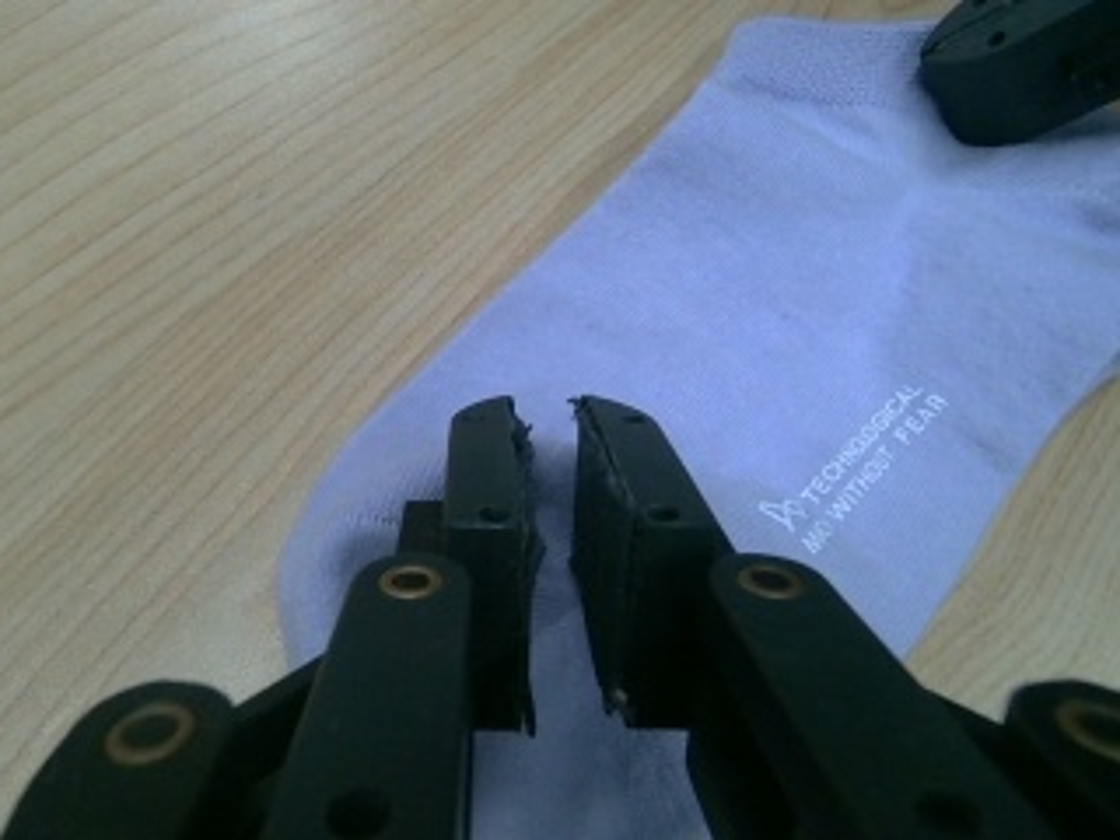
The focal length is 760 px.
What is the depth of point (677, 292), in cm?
12.2
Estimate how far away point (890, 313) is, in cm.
12.2
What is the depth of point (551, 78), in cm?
16.1
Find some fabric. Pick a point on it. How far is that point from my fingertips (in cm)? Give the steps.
Where the fingertips would meet: pixel (534, 470), depth ≈ 11.4 cm
Fabric: pixel (852, 288), depth ≈ 12.4 cm
Ahead = object depth - fingertip depth = 12.4 - 11.4 = 1.0 cm
Right of the fingertips ≈ 5.3 cm
Down from the fingertips ≈ -2.9 cm
Total distance = √(ahead² + right² + down²) = √(1.0² + 5.3² + (-2.9)²) = 6.1 cm
